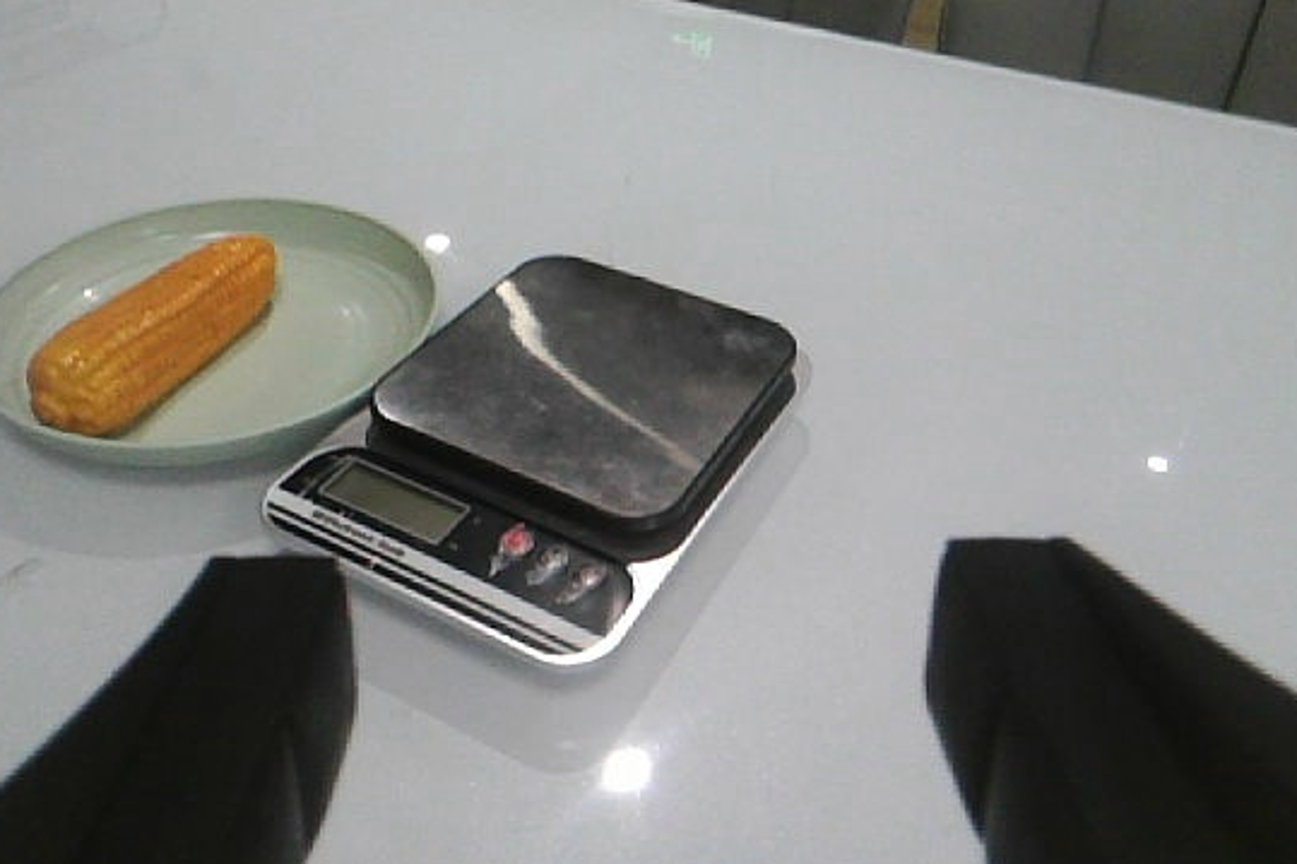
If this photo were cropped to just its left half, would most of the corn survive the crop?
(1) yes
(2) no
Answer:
(1) yes
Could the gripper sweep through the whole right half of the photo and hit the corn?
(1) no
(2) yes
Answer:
(1) no
